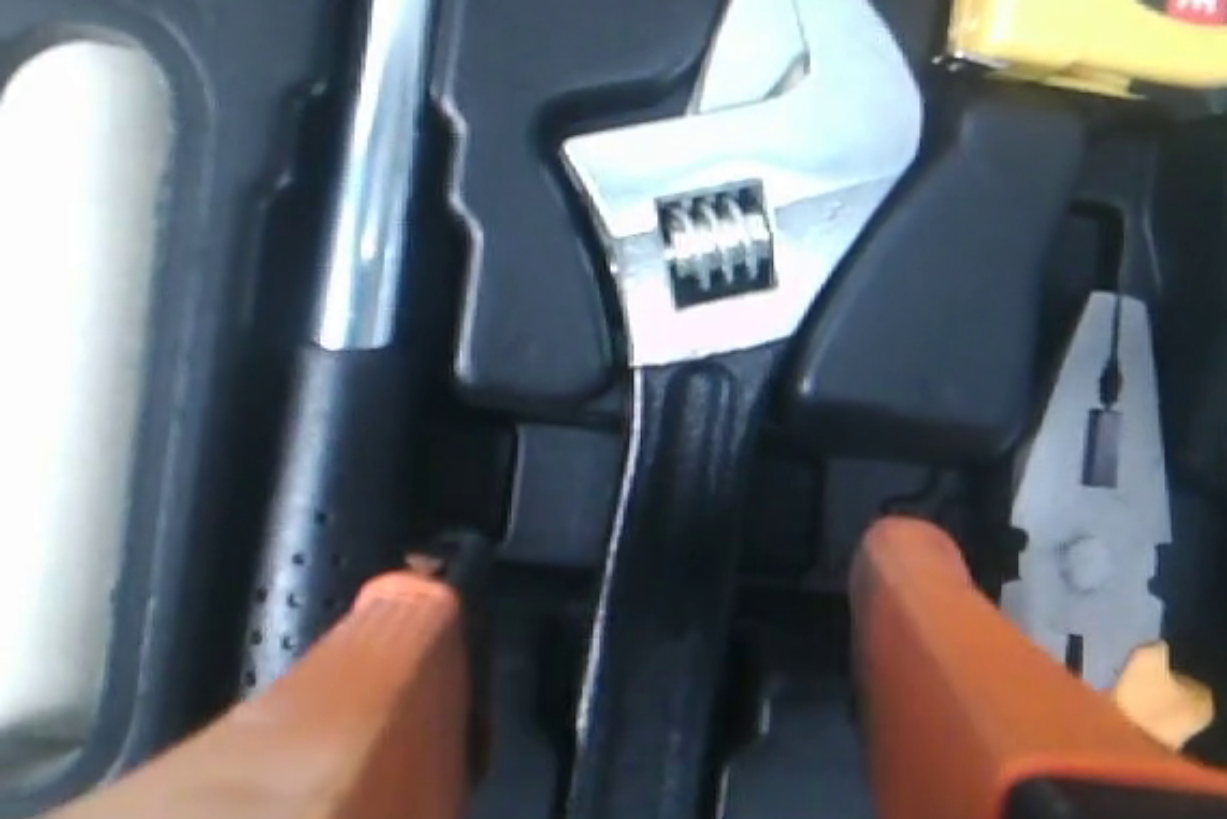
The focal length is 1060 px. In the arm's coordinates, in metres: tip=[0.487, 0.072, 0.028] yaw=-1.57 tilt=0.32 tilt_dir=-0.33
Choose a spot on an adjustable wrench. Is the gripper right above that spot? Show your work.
Adjustable wrench: at (742, 220)
Going straight down, the gripper lands at: (680, 600)
Offset right in the image ≈ 0.006 m
Offset up in the image ≈ 0.043 m
Image right, in the arm's axes = (cos(yaw), sin(yaw)) = (cos(-1.57), sin(-1.57)) = (0.001, -1.000)
Image up, in the arm's axes = (-sin(yaw), cos(yaw)) = (1.000, 0.001)
Move = offset right * image right + offset up * image up = 0.006 * (0.001, -1.000) + 0.043 * (1.000, 0.001) = (0.043, -0.006) m
Target = tip + move = (0.487, 0.072) + (0.043, -0.006) = (0.530, 0.066) m
Distance to move = sqrt(0.043^2 + (-0.006)^2) = 0.043 m
Lined up (within 0.02 m)? 0.043 >= 0.02, so no
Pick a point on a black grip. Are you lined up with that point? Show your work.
Black grip: at (327, 467)
Going straight down, the gripper lands at: (680, 600)
Offset right in the image ≈ -0.038 m
Offset up in the image ≈ 0.016 m
Image right, in the arm's axes = (cos(yaw), sin(yaw)) = (cos(-1.57), sin(-1.57)) = (0.001, -1.000)
Image up, in the arm's axes = (-sin(yaw), cos(yaw)) = (1.000, 0.001)
Move = offset right * image right + offset up * image up = -0.038 * (0.001, -1.000) + 0.016 * (1.000, 0.001) = (0.016, 0.038) m
Target = tip + move = (0.487, 0.072) + (0.016, 0.038) = (0.503, 0.110) m
Distance to move = sqrt(0.016^2 + 0.038^2) = 0.041 m
Lined up (within 0.02 m)? 0.041 >= 0.02, so no
